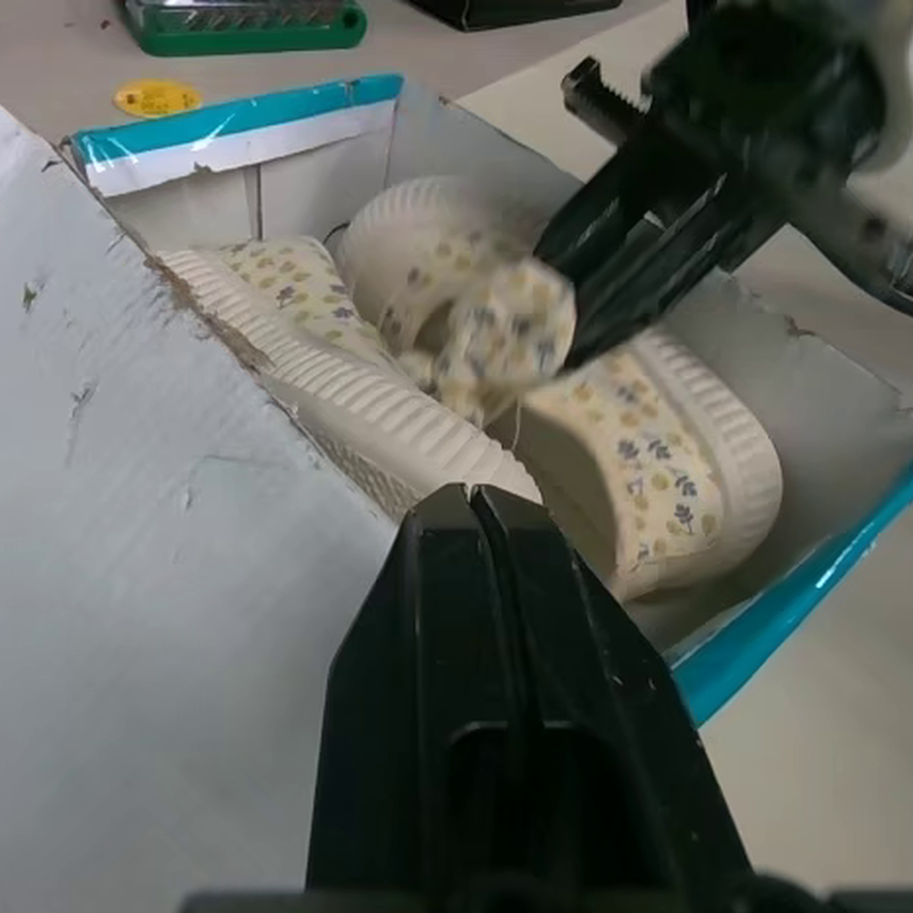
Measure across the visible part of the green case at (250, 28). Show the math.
True span ~ 15.1 cm
Edge pixels: (130, 28), (365, 28)
Apparent span = 365 - 130 = 235 px
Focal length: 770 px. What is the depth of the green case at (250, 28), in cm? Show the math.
Distance from the camera = focal length * true span / apparent span = 770 * 15.1 / 235 = 49.5 cm
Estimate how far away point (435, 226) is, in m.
0.233
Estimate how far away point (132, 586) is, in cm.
15.4
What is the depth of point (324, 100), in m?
0.267
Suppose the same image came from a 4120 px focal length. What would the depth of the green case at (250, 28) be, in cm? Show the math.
Distance from the camera = focal length * true span / apparent span = 4120 * 15.1 / 235 = 264.7 cm
